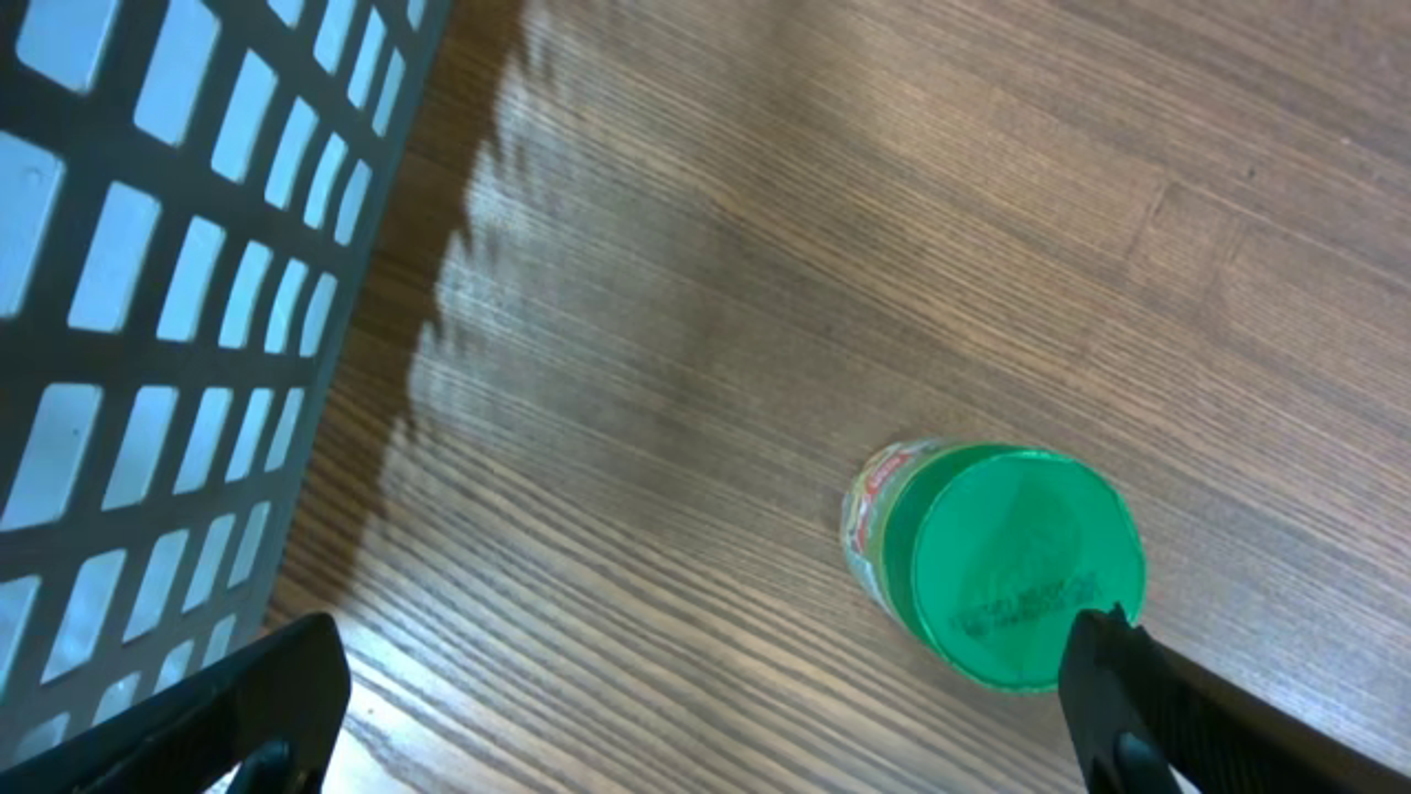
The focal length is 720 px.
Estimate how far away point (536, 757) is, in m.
0.269
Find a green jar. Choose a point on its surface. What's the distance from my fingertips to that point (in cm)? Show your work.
Where the fingertips would meet: pixel (699, 653), depth ≈ 9.5 cm
Green jar: pixel (993, 543), depth ≈ 19.2 cm
Ahead = object depth − fingertip depth = 19.2 − 9.5 = 9.7 cm
Right of the fingertips ≈ 7.8 cm
Down from the fingertips ≈ 0.5 cm
Total distance = √(ahead² + right² + down²) = √(9.7² + 7.8² + 0.5²) = 12.5 cm
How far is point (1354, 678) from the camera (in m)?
0.281
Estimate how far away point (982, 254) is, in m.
0.281
